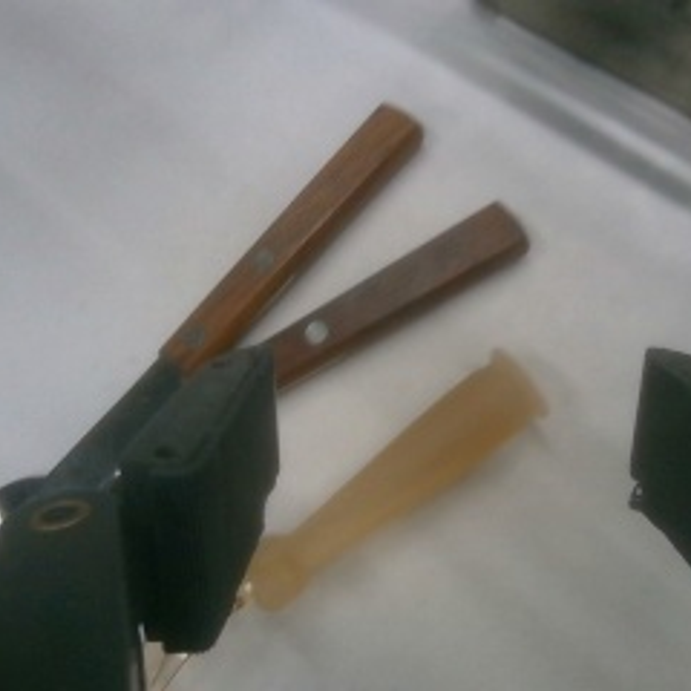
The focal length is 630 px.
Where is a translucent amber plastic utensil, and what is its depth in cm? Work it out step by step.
Location: (488, 410)
Edge pixels: (252, 600), (526, 377)
Apparent size = √((526 − 252)² + (600 − 377)²) = 353 px
True size ≈ 8.0 cm
Distance from the camera = focal length × true size ÷ apparent size = 630 × 8.0 ÷ 353 = 14.3 cm
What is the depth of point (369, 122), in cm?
18.3
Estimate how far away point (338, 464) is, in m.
0.16
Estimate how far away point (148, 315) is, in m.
0.18
